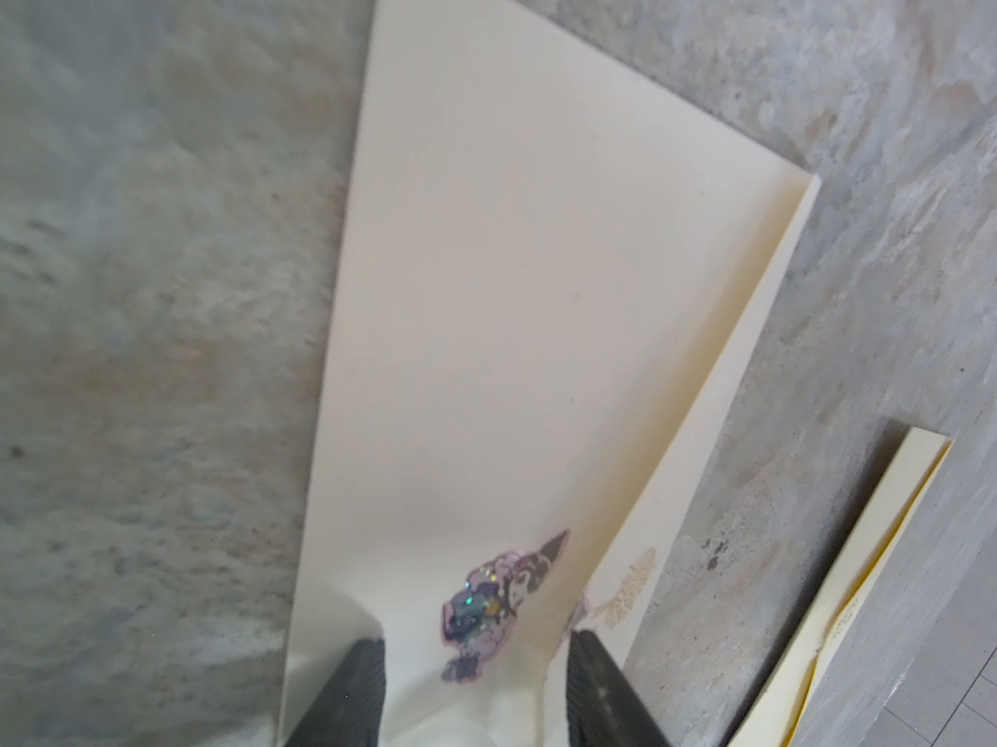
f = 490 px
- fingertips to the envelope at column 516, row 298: 66 millimeters
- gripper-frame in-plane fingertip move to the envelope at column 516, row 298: right by 9 millimeters, up by 62 millimeters
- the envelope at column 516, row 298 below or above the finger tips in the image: above
